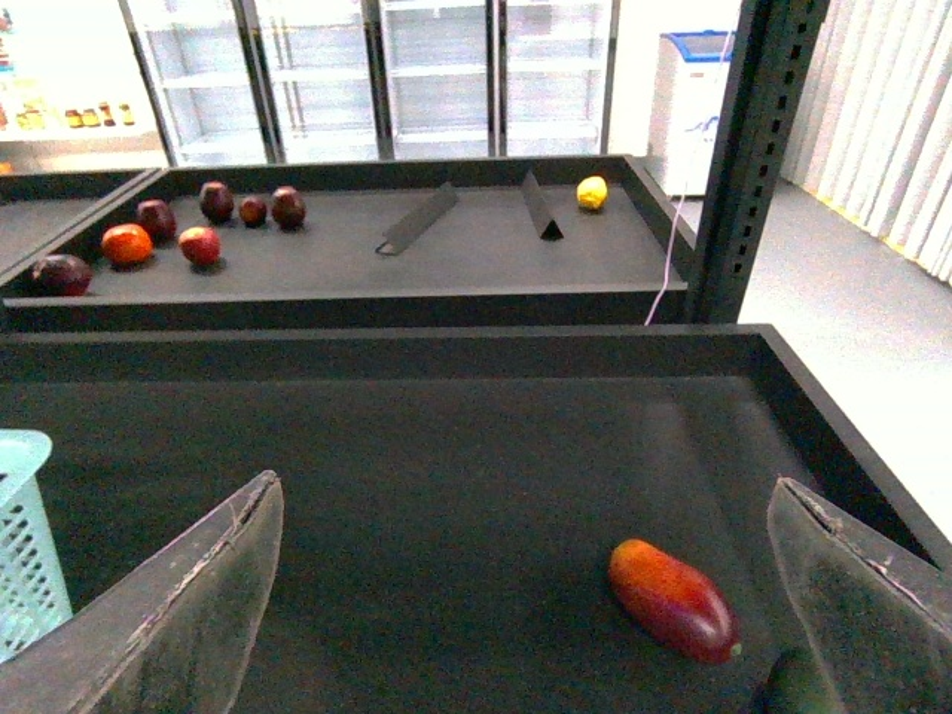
| shift to point the fingers at the elongated orange-red fruit | Right by 15 cm; down by 33 cm. |
| remaining gripper advance to the elongated orange-red fruit | 24 cm. |
